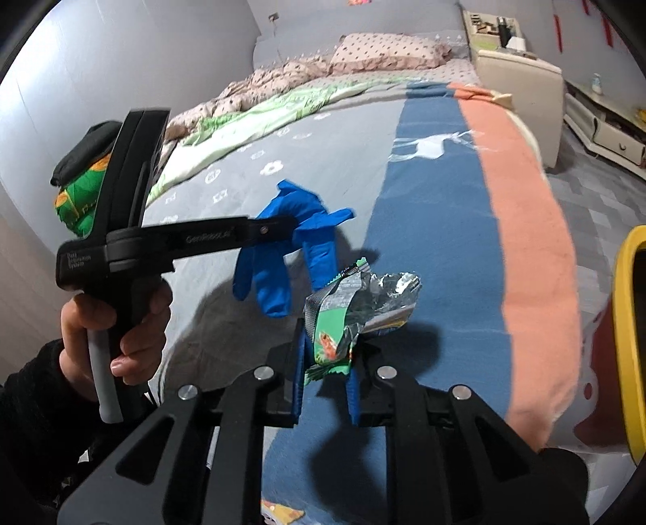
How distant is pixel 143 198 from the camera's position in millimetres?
113

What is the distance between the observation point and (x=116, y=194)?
0.100 meters

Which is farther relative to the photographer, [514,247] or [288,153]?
[288,153]

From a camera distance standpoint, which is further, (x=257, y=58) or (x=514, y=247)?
(x=257, y=58)

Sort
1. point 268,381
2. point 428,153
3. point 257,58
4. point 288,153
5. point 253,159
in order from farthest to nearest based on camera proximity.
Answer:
1. point 257,58
2. point 253,159
3. point 288,153
4. point 428,153
5. point 268,381

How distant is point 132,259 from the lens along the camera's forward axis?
99 millimetres

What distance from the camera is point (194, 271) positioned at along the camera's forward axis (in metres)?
0.292

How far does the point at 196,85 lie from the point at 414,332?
2.328 metres

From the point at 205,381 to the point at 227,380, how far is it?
0.088ft

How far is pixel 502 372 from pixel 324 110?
2.395 ft

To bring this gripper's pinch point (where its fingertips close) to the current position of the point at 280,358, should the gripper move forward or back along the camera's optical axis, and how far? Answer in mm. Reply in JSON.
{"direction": "back", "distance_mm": 38}

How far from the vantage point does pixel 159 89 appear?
1.224 m

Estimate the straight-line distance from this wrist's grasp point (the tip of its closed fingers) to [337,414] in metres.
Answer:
0.055

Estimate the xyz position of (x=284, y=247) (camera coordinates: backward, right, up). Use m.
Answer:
(-0.185, -0.031, 0.011)

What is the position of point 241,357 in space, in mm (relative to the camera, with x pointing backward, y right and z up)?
(-185, -69, -78)

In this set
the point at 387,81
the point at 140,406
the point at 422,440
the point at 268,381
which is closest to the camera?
the point at 422,440

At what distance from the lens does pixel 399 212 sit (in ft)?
0.811

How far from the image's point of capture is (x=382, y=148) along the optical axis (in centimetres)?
36.2

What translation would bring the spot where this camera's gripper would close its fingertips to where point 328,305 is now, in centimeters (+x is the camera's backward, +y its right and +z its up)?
(2.6, 0.0, 1.8)

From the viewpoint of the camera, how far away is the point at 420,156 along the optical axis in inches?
12.02

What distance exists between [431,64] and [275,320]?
1.570 meters

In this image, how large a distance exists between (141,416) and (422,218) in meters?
0.307

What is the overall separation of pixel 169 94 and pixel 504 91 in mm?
2197

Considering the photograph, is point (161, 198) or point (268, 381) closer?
point (268, 381)

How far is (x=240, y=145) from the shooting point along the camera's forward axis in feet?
2.015

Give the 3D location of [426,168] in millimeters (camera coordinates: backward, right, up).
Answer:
(-284, 130, 121)

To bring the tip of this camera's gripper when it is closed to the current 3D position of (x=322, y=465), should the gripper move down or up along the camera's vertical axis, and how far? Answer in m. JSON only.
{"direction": "down", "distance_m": 0.081}
